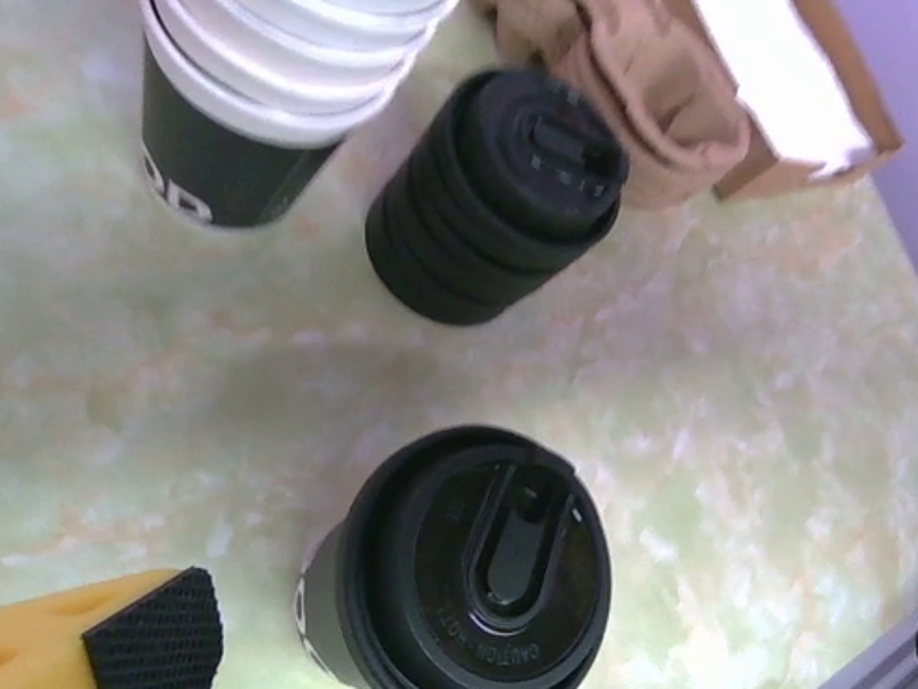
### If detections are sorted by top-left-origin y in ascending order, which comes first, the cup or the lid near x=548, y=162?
the lid

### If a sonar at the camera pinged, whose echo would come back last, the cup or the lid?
the lid

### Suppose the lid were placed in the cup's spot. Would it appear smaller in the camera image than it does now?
no

